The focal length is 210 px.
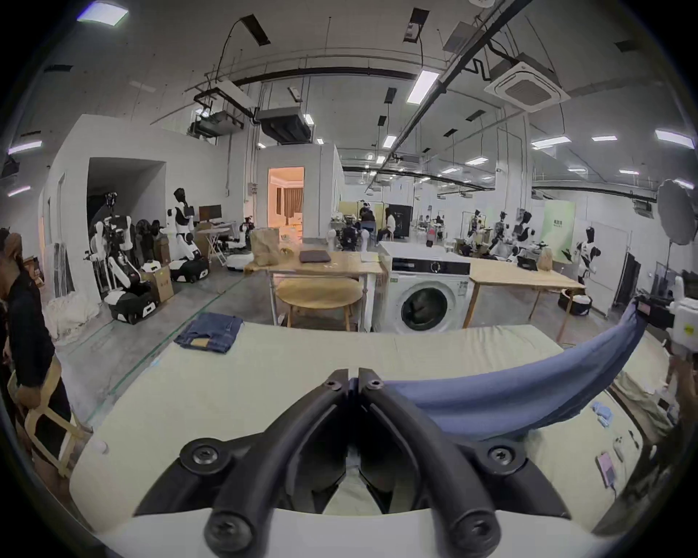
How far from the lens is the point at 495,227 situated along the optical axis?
4437 mm

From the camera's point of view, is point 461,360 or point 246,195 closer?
point 461,360

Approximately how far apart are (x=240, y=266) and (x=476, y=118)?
8.884 meters

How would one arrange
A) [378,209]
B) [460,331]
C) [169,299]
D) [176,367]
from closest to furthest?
[176,367] → [460,331] → [169,299] → [378,209]

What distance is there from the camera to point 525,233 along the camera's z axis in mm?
3047

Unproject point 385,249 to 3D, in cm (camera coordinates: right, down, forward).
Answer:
(25.6, -21.5, 145.0)

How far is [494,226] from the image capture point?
4.510 m

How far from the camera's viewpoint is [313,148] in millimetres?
5185

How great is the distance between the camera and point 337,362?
2.418 ft

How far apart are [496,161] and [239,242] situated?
768.9 centimetres

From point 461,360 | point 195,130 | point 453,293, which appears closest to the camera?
point 461,360

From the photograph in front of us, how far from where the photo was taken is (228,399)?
1.604ft

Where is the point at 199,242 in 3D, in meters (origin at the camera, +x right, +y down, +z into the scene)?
(-3.063, -0.761, 3.494)

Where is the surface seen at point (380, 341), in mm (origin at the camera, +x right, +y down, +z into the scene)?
(136, 274, 884)

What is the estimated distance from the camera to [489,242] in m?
5.050

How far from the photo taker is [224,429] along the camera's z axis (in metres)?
0.390

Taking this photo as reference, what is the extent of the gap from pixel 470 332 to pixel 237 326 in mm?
1143

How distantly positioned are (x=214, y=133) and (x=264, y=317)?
5.394 metres

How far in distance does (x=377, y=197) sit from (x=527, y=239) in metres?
5.658

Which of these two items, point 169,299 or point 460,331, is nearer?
point 460,331

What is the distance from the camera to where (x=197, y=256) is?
9.247 ft

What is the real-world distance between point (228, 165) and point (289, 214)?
249.3 centimetres

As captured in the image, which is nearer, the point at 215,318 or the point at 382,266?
the point at 215,318
